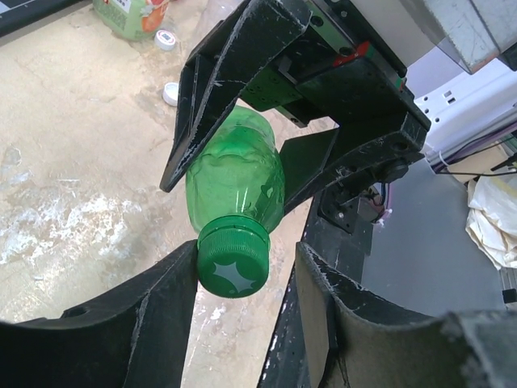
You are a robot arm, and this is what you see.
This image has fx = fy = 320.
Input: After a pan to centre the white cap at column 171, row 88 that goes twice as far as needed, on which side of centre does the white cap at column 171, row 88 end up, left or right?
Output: right
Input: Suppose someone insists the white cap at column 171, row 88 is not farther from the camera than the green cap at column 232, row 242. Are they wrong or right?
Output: wrong
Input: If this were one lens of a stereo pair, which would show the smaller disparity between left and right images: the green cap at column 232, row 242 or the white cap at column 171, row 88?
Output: the white cap
